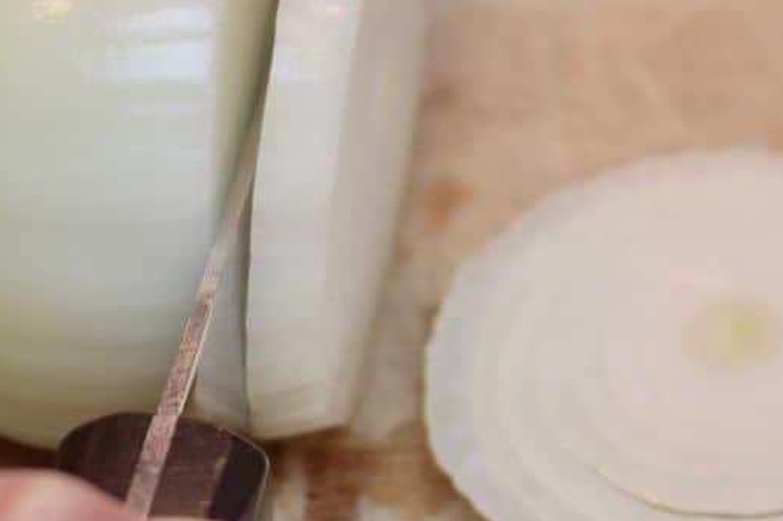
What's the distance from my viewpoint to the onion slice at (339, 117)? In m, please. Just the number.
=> 0.325
